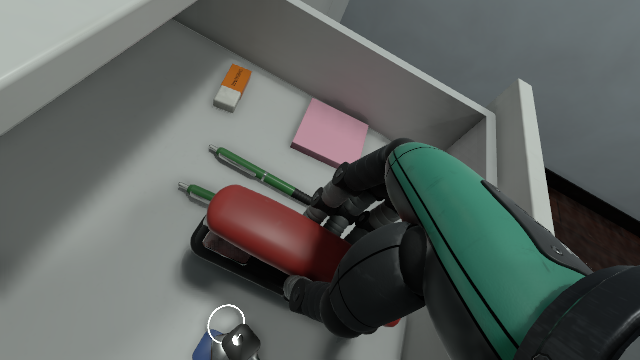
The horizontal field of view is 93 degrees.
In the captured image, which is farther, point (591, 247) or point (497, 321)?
point (591, 247)

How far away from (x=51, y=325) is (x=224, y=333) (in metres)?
0.10

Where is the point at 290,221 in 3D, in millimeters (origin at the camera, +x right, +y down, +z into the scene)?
(-18, 25, 182)

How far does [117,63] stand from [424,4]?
1.23m

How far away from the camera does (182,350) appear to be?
0.21 metres

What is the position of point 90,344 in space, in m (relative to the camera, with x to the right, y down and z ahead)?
(-0.145, 0.104, 0.193)

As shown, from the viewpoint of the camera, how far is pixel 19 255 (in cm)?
20.3

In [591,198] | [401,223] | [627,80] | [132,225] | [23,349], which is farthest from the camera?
[591,198]

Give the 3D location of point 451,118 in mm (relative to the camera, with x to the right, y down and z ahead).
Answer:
(145, -68, 338)

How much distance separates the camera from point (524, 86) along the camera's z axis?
31.8 cm

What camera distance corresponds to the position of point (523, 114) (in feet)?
0.94

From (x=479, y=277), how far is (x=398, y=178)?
51mm

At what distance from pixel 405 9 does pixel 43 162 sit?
52.55 inches

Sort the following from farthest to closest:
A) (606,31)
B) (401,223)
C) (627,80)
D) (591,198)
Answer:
(591,198) → (627,80) → (606,31) → (401,223)

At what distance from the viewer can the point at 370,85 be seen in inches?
13.40

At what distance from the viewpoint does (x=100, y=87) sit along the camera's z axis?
0.28m

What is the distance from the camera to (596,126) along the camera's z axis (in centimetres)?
133.8

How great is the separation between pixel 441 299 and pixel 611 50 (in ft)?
5.09

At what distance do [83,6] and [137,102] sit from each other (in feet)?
0.55

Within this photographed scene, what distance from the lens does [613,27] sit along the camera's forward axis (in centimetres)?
106.9

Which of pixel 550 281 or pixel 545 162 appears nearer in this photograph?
pixel 550 281

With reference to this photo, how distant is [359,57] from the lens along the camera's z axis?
1.050ft

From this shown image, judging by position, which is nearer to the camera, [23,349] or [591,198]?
[23,349]
